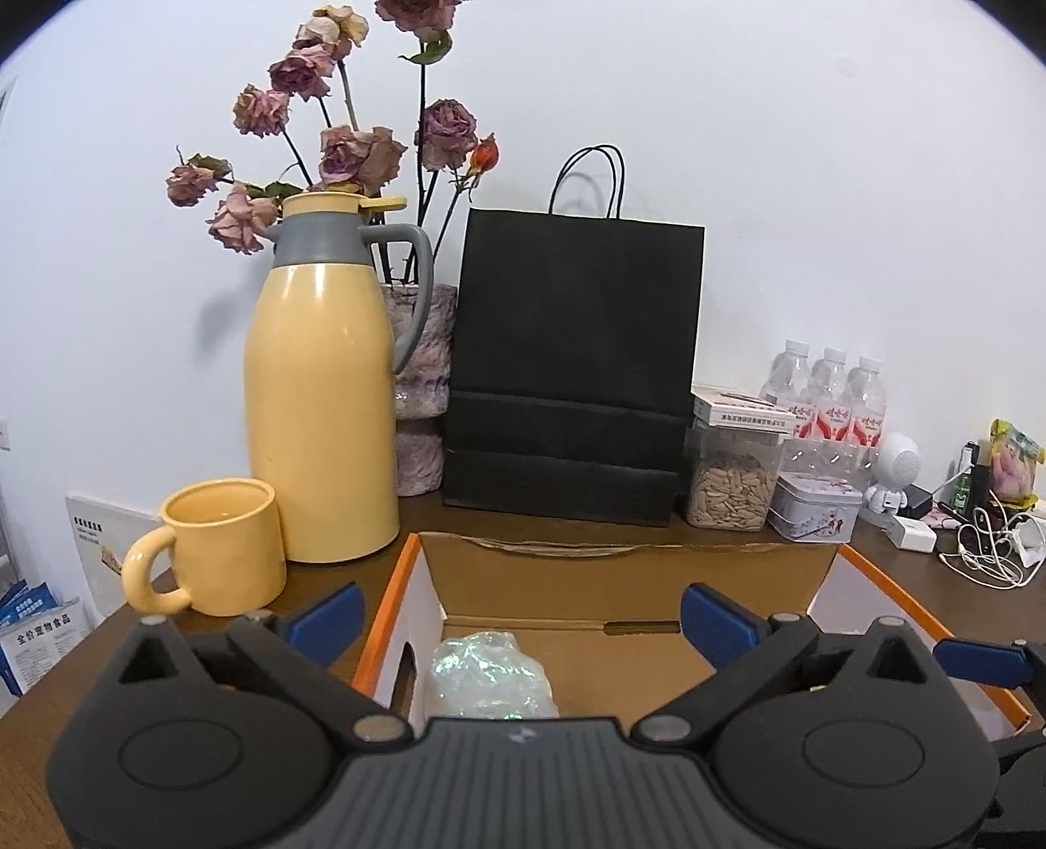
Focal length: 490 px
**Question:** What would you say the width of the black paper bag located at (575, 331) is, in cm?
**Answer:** 25.0 cm.

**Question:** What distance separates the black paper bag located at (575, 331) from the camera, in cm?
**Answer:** 48.2 cm.

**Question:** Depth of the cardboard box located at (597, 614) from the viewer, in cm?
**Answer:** 33.4 cm.

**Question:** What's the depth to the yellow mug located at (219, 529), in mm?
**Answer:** 281 mm.

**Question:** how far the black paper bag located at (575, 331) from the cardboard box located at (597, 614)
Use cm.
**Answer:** 28.7 cm.

